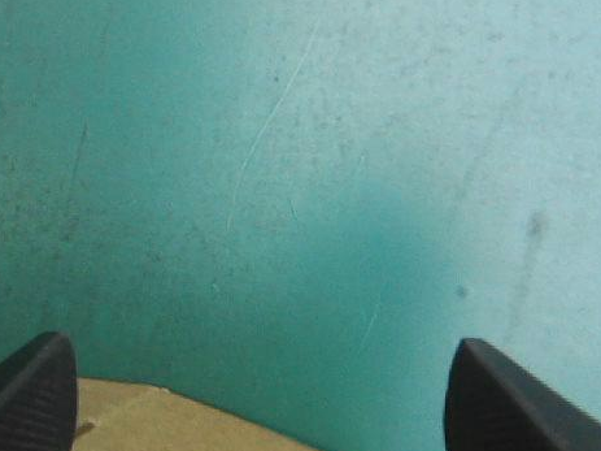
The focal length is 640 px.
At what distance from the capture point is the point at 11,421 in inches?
3.59

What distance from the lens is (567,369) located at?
26.2cm

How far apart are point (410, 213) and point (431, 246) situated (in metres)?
0.01

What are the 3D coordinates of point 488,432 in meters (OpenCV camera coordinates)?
(0.030, 0.033, 0.106)

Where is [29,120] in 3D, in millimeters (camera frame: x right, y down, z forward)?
(-123, -48, 283)

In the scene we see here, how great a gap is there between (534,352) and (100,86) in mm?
212

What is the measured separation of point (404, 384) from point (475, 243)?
0.210 feet

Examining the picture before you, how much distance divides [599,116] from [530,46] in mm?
37

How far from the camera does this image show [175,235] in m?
0.28

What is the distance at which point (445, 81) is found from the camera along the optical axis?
0.26 meters

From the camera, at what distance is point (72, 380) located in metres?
0.12

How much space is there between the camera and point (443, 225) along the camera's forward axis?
0.867ft

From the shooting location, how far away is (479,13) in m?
0.26

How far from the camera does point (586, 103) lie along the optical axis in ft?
0.84

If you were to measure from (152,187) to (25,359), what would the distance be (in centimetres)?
18.0

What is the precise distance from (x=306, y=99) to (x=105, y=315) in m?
0.13

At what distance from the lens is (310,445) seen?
27.4 centimetres

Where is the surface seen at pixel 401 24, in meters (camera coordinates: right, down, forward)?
(0.041, -0.081, 0.262)
